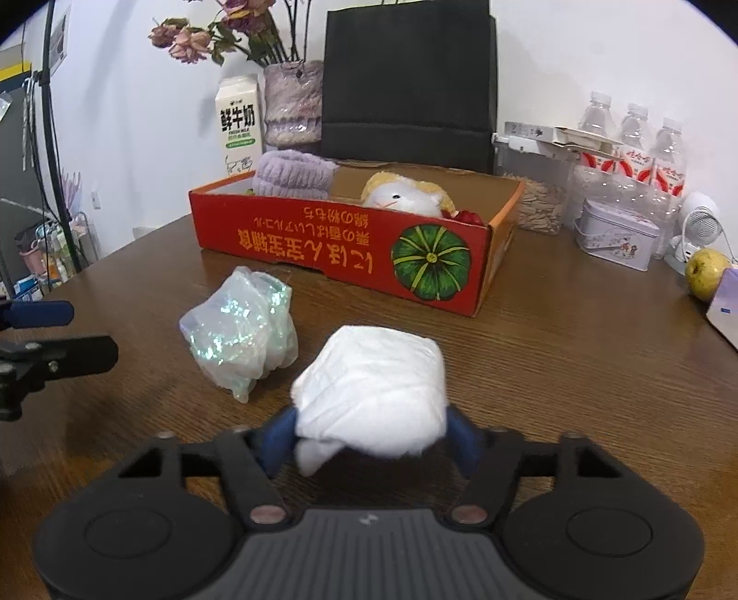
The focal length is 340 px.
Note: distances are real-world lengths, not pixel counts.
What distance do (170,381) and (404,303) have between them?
17.6 centimetres

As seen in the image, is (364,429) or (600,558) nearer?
(600,558)

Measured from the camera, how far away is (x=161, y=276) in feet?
1.035

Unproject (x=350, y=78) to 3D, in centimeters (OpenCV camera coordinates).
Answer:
(-2.8, -36.8, 39.6)

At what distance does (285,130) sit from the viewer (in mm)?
467

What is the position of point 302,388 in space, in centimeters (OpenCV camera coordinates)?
(-2.6, 2.1, 12.8)

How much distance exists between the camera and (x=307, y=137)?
47.3cm

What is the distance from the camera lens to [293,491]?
138 mm

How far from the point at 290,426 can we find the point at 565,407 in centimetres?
15.3

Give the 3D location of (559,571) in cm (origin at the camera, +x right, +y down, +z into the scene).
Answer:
(2.9, 3.7, 3.7)

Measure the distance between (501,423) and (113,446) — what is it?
215 millimetres

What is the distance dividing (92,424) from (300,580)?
200 mm

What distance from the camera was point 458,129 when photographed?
0.376 meters

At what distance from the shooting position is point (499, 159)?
0.385 metres

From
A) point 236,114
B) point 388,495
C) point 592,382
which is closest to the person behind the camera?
point 388,495

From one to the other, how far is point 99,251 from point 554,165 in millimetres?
1932

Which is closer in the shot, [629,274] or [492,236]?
[492,236]

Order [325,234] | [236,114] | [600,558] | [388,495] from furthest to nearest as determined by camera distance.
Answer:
[236,114]
[325,234]
[388,495]
[600,558]

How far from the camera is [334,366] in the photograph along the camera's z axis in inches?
4.96

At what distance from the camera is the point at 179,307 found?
0.855 feet

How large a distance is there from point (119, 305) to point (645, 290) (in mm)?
557

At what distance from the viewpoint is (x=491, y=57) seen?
0.972 feet

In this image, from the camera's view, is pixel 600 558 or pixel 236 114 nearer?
pixel 600 558
